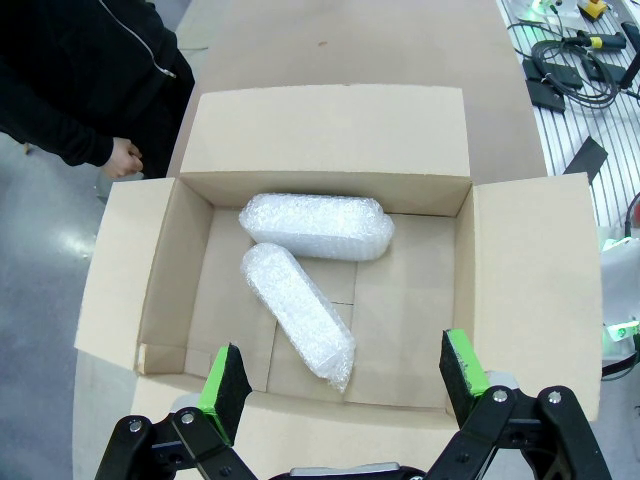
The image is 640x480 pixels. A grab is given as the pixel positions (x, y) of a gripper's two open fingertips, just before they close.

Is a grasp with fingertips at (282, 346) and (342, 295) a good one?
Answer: Yes

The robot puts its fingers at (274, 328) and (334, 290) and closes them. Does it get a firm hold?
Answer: Yes

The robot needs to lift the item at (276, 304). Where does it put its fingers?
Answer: [[279, 333], [333, 292]]

